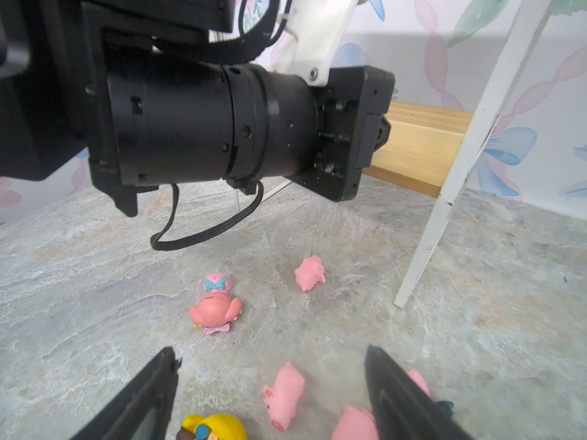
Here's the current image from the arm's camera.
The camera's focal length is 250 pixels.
<question>what's the in-plane offset to the pig at (284, 395) from the tool tip's line</question>
<answer>Slide 0.007 metres right and 0.135 metres down.</answer>
<question>Tool tip moves 0.039 metres along its heading. Still short of the pig at (284, 395) afterwards? (Y/N)</question>
<answer>Y</answer>
